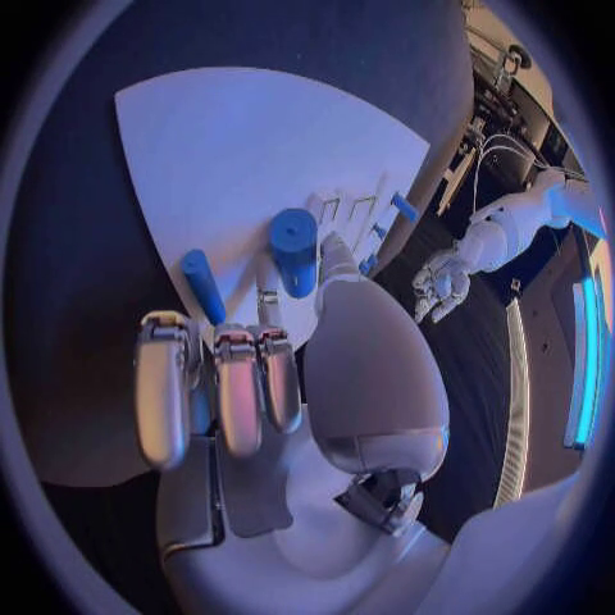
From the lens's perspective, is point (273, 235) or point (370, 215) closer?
point (273, 235)

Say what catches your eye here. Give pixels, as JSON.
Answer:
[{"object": "blue cylinder", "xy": [294, 250]}]

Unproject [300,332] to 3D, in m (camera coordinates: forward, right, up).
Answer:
(0.319, -0.006, -0.039)

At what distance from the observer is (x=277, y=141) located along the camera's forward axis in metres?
0.082

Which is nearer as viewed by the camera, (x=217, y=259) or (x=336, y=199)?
(x=217, y=259)

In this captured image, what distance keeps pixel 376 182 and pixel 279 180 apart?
0.446ft

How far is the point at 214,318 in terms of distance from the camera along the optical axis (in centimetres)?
10.3

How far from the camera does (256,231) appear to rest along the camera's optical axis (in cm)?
11.4

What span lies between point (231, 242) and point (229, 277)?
0.024 meters

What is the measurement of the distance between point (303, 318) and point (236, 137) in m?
0.229

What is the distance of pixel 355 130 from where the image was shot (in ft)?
0.355

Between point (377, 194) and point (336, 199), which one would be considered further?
point (377, 194)

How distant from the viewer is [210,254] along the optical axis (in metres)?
0.098

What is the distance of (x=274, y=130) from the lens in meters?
0.076

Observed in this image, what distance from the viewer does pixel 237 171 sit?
0.079 meters

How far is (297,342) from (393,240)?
371mm

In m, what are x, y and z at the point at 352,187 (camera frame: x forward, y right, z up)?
(0.155, 0.049, 0.096)

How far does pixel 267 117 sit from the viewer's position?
69mm
